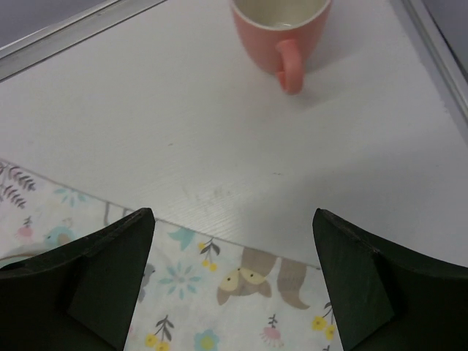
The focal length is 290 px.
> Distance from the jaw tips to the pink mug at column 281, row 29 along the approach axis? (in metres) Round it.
Estimated 0.13 metres.
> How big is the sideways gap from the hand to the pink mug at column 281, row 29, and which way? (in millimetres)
Looks like 36 millimetres right.
